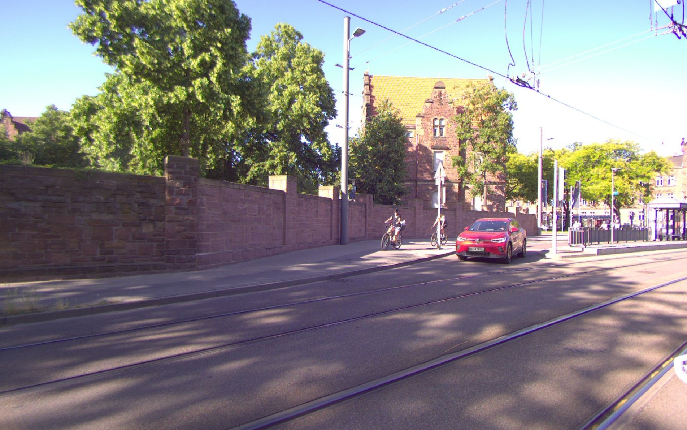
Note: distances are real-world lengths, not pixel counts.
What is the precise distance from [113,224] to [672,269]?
1606 cm

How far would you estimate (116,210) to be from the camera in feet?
27.2

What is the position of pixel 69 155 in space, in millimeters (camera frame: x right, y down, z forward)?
(-46192, -9666, 60575)

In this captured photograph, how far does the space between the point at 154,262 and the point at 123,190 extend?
177 centimetres

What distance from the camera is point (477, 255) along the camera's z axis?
14270 millimetres

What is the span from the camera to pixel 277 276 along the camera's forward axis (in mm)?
8291

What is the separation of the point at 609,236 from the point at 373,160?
1607 centimetres

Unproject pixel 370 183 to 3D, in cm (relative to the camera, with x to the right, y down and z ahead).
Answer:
(200, -220, 2627)

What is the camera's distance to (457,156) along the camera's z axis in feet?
130

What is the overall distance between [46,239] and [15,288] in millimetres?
1400

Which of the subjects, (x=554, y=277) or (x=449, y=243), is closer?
(x=554, y=277)

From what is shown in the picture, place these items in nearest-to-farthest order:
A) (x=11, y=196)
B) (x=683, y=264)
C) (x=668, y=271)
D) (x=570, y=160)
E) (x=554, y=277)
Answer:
(x=11, y=196), (x=554, y=277), (x=668, y=271), (x=683, y=264), (x=570, y=160)

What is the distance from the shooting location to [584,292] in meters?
7.44

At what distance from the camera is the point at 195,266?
9118 millimetres

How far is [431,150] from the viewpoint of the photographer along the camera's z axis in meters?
43.6

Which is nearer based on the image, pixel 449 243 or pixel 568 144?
pixel 449 243

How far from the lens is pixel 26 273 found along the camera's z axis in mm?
7391

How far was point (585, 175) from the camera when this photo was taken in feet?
165

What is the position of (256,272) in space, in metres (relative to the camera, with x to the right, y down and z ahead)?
(-2.11, 1.35, 8.59)

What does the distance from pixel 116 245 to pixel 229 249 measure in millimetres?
2802

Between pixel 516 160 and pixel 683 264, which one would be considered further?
pixel 516 160

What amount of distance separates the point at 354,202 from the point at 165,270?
1222 centimetres

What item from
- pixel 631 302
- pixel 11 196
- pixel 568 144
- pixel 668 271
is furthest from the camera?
pixel 568 144
